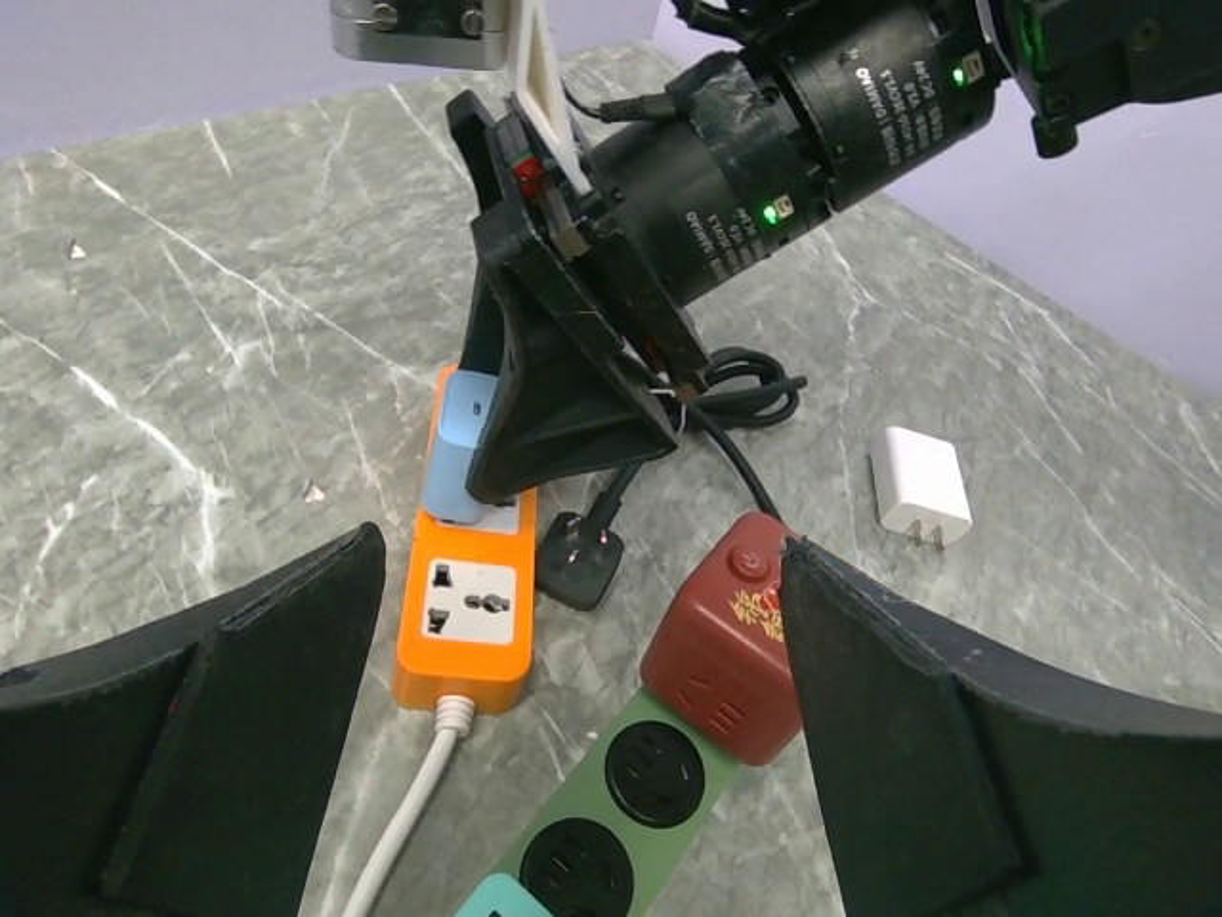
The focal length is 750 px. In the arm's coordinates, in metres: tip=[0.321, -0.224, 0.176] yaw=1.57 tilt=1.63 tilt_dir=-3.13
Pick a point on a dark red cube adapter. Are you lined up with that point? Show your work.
Dark red cube adapter: at (715, 663)
Spot straight below the gripper: (479, 813)
Offset right in the image ≈ 0.063 m
Offset up in the image ≈ 0.028 m
Image right, in the arm's axes = (cos(yaw), sin(yaw)) = (cos(1.57), sin(1.57)) = (0.001, 1.000)
Image up, in the arm's axes = (-sin(yaw), cos(yaw)) = (-1.000, 0.001)
Move = offset right × image right + offset up × image up = 0.063 × (0.001, 1.000) + 0.028 × (-1.000, 0.001) = (-0.028, 0.063) m
Goal = tip + move = (0.321, -0.224) + (-0.028, 0.063) = (0.293, -0.161) m
Distance to move = √((-0.028)² + 0.063²) = 0.069 m
Lined up (within 0.02 m)? 0.069 ≥ 0.02, so no
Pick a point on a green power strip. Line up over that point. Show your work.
Green power strip: at (583, 797)
Spot straight below the gripper: (479, 813)
Offset right in the image ≈ 0.032 m
Offset up in the image ≈ 0.000 m
Image right, in the arm's axes = (cos(yaw), sin(yaw)) = (cos(1.57), sin(1.57)) = (0.001, 1.000)
Image up, in the arm's axes = (-sin(yaw), cos(yaw)) = (-1.000, 0.001)
Move = offset right × image right + offset up × image up = 0.032 × (0.001, 1.000) + 0.000 × (-1.000, 0.001) = (0.000, 0.032) m
Goal = tip + move = (0.321, -0.224) + (0.000, 0.032) = (0.321, -0.192) m
Distance to move = √(0.000² + 0.032²) = 0.032 m
Lined up to begin with (within 0.02 m)? 0.032 ≥ 0.02, so no
